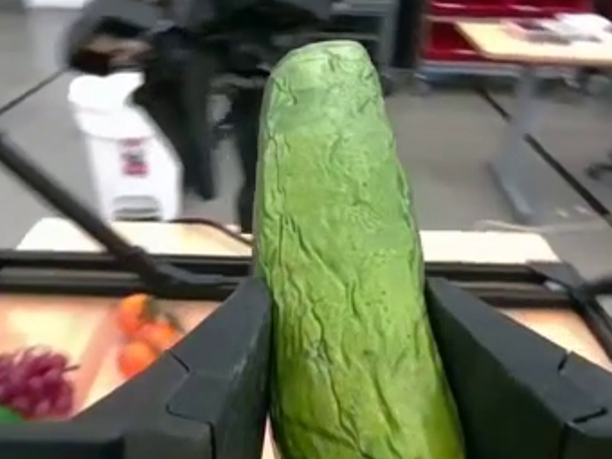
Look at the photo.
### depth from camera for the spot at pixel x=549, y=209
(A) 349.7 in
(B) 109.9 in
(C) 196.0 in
(B) 109.9 in

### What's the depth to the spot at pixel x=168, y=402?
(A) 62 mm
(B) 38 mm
(A) 62 mm

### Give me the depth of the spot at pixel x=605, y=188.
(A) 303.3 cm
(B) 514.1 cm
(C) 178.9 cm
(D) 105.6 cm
(A) 303.3 cm

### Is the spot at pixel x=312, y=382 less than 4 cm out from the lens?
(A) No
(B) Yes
(A) No

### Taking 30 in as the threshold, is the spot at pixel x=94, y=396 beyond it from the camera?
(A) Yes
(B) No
(B) No

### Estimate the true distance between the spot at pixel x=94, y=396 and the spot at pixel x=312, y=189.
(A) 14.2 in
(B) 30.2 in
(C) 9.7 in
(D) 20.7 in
(D) 20.7 in

